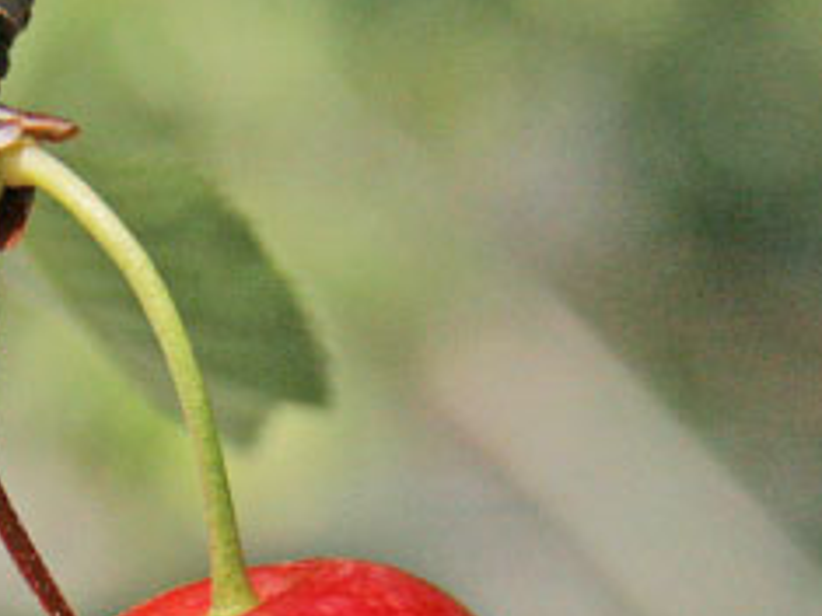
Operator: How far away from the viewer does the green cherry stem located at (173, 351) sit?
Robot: 14.0 cm
